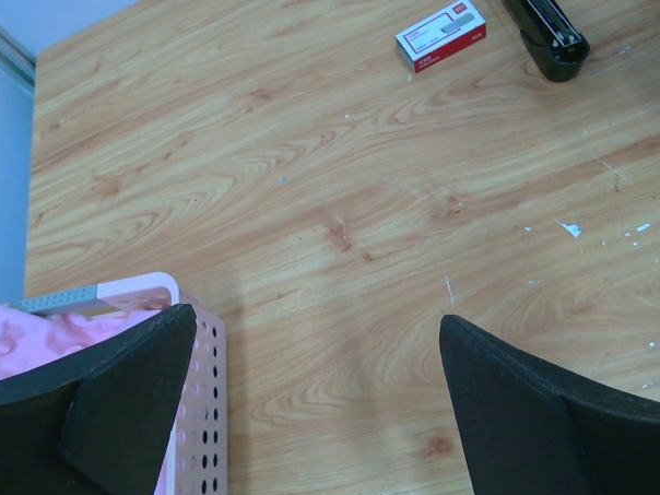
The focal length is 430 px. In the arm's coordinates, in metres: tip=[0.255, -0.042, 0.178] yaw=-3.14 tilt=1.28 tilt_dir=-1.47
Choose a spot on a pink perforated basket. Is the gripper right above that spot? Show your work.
Pink perforated basket: at (192, 486)
Where the gripper would land: (389, 383)
Error right in the picture ≈ -0.112 m
Error up in the picture ≈ -0.067 m
Picture right, in the arm's axes = (cos(yaw), sin(yaw)) = (cos(-3.14), sin(-3.14)) = (-1.000, -0.002)
Picture up, in the arm's axes = (-sin(yaw), cos(yaw)) = (0.002, -1.000)
Move = error right × picture right + error up × picture up = -0.112 × (-1.000, -0.002) + (-0.067) × (0.002, -1.000) = (0.112, 0.067) m
New position = tip + move = (0.255, -0.042) + (0.112, 0.067) = (0.367, 0.025) m
Length of the move = √(0.112² + 0.067²) = 0.131 m
Lined up (within 0.02 m)? 0.131 ≥ 0.02, so no
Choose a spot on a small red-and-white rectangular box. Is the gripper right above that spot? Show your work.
Small red-and-white rectangular box: at (455, 27)
Where the gripper would land: (389, 383)
Error right in the picture ≈ 0.073 m
Error up in the picture ≈ 0.294 m
Picture right, in the arm's axes = (cos(yaw), sin(yaw)) = (cos(-3.14), sin(-3.14)) = (-1.000, -0.002)
Picture up, in the arm's axes = (-sin(yaw), cos(yaw)) = (0.002, -1.000)
Move = error right × picture right + error up × picture up = 0.073 × (-1.000, -0.002) + 0.294 × (0.002, -1.000) = (-0.072, -0.294) m
New position = tip + move = (0.255, -0.042) + (-0.072, -0.294) = (0.183, -0.336) m
Length of the move = √((-0.072)² + (-0.294)²) = 0.303 m
Lined up (within 0.02 m)? 0.303 ≥ 0.02, so no
